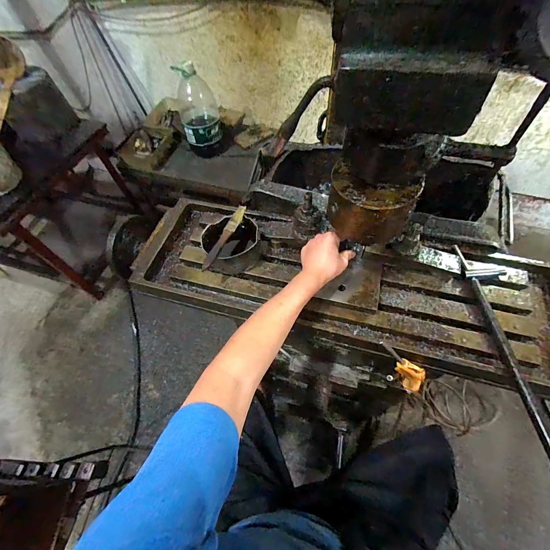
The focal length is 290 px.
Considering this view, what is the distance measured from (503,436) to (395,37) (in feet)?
4.583

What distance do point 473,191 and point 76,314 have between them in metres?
1.757

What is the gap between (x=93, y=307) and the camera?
1.507 meters

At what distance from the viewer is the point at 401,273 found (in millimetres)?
543

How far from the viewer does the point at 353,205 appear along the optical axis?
39.3 centimetres

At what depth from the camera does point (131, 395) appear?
128.6cm

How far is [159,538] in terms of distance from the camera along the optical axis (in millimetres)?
183

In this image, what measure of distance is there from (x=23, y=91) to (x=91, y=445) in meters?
1.415

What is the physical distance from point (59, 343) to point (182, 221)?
124.3 cm

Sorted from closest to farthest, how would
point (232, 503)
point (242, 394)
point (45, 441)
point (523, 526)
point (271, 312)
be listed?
point (242, 394)
point (271, 312)
point (232, 503)
point (523, 526)
point (45, 441)

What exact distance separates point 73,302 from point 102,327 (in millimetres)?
214

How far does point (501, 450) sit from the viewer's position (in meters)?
1.071

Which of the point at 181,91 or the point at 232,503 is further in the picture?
the point at 181,91

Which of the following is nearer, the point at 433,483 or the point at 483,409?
the point at 433,483

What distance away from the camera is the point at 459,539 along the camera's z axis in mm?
982

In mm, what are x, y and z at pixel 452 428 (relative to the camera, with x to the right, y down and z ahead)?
(715, 622, 1141)

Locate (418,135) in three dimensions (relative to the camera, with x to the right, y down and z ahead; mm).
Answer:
(153, -148, 313)

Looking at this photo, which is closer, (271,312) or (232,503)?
(271,312)

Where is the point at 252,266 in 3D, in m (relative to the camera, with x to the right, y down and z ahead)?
(-0.044, -0.016, 0.561)

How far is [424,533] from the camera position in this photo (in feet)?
1.553

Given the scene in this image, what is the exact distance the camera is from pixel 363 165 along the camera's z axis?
36.6 centimetres

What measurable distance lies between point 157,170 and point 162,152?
89 mm

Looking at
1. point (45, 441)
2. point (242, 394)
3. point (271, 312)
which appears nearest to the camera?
point (242, 394)
